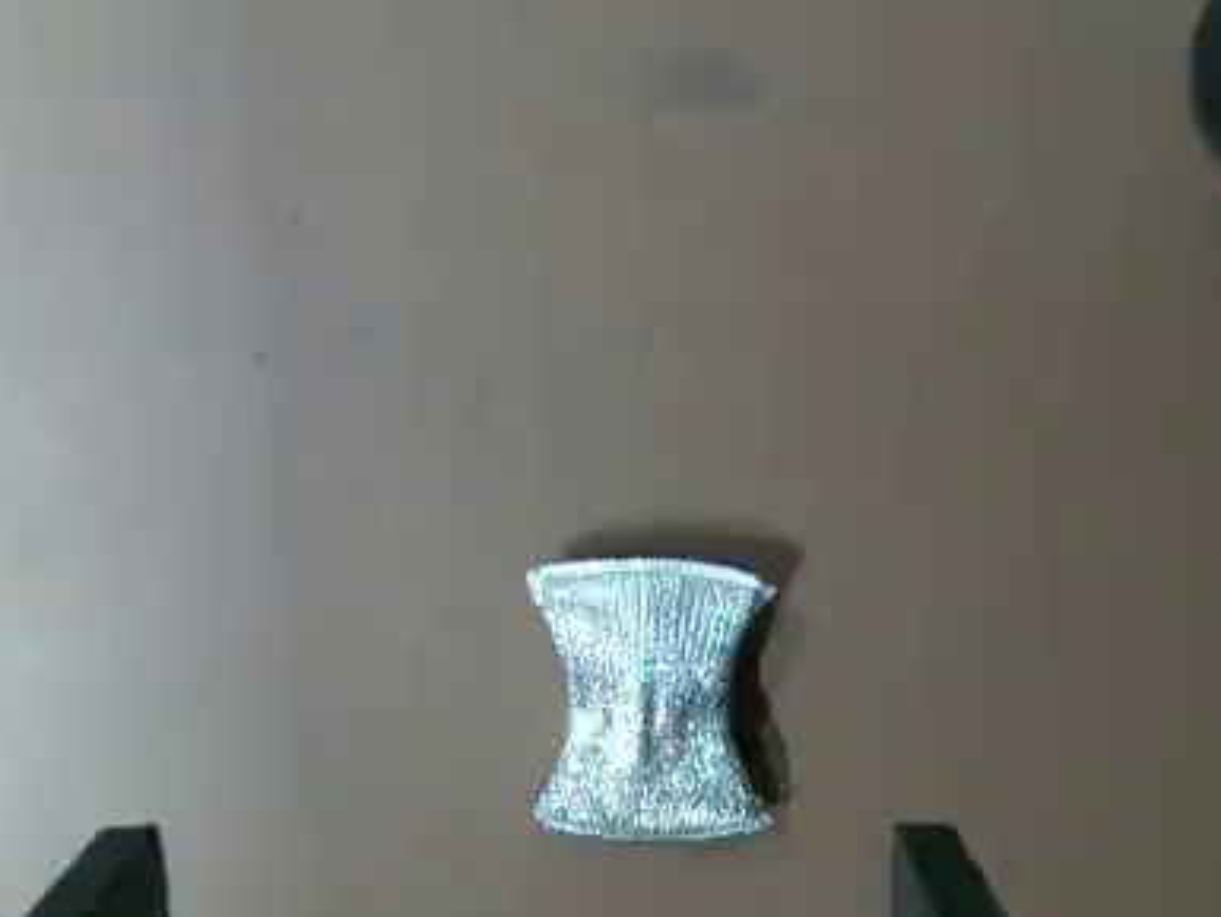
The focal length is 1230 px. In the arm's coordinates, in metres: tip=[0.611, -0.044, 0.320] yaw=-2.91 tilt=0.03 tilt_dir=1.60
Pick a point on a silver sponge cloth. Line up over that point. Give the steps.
Silver sponge cloth: pixel (648, 626)
Where the gripper would land: (592, 432)
Offset right in the image ≈ 0.021 m
Offset up in the image ≈ -0.073 m
Image right, in the arm's axes = (cos(yaw), sin(yaw)) = (cos(-2.91), sin(-2.91)) = (-0.973, -0.230)
Image up, in the arm's axes = (-sin(yaw), cos(yaw)) = (0.230, -0.973)
Move = offset right × image right + offset up × image up = 0.021 × (-0.973, -0.230) + (-0.073) × (0.230, -0.973) = (-0.037, 0.066) m
New position = tip + move = (0.611, -0.044) + (-0.037, 0.066) = (0.574, 0.022) m
Distance to move = √((-0.037)² + 0.066²) = 0.076 m
Already lined up (within 0.02 m)? 0.076 ≥ 0.02, so no
